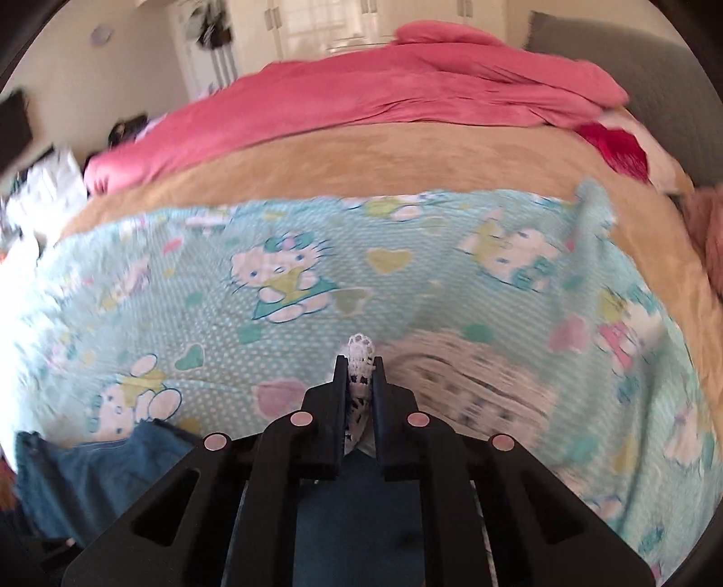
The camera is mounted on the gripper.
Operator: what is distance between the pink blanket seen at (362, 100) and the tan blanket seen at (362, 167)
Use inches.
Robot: Roughly 11.1 inches in a straight line.
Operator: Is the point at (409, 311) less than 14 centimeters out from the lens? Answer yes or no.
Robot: No.
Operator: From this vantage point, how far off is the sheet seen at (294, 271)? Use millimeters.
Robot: The sheet seen at (294, 271) sits about 241 millimeters away.
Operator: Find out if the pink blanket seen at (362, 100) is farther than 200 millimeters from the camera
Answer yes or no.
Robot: Yes.
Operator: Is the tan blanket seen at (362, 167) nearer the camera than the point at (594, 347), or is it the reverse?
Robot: The point at (594, 347) is nearer.
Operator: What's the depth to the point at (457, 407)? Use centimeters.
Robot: It's roughly 15.2 centimeters from the lens.
